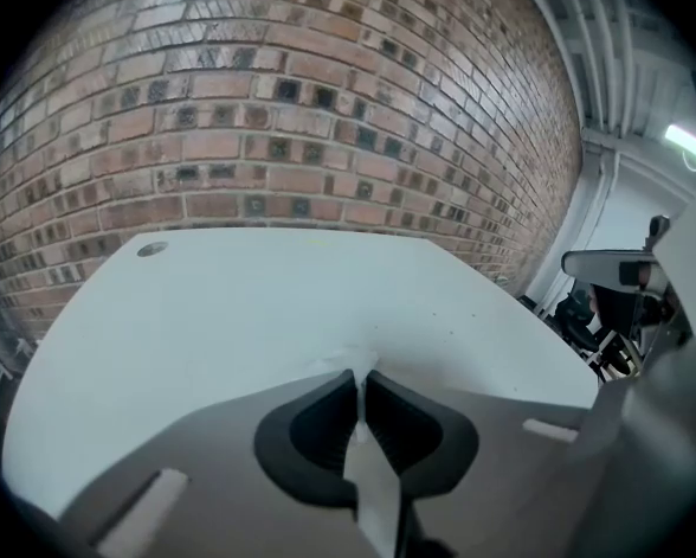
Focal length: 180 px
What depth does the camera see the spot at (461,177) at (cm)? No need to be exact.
50 cm or so.
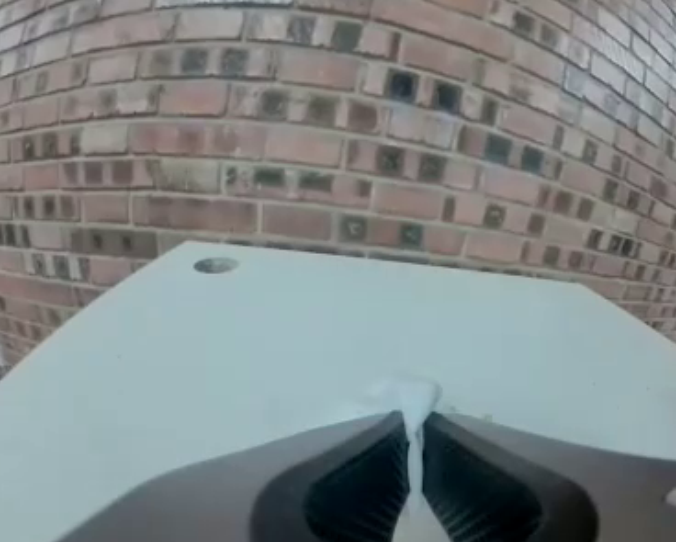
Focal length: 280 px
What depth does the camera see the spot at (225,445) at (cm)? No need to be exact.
14 cm or so.
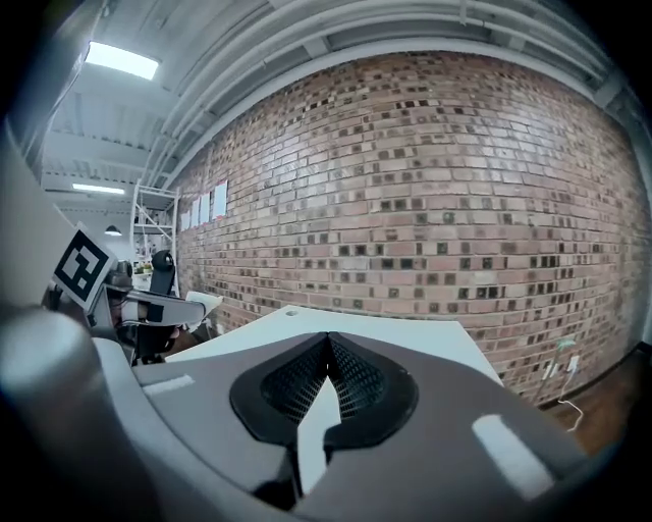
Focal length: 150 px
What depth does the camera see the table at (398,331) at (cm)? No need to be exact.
48 cm or so.
